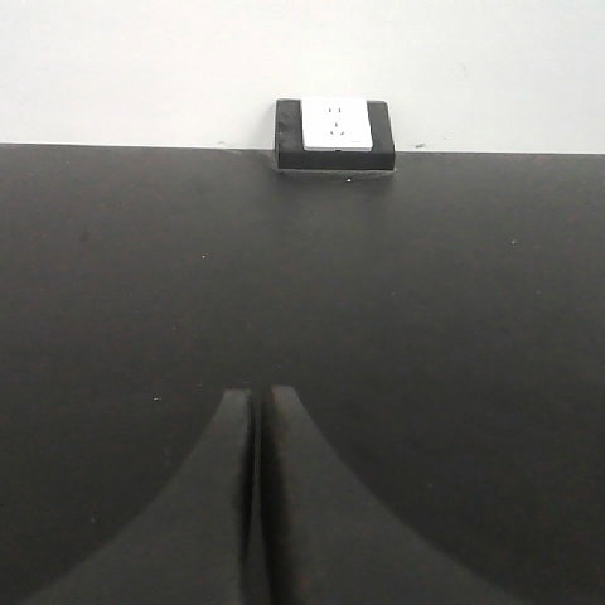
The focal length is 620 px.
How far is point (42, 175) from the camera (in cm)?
71.3
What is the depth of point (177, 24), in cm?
77.2
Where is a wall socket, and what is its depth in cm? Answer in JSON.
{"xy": [335, 120], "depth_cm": 78.6}
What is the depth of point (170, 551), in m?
0.066
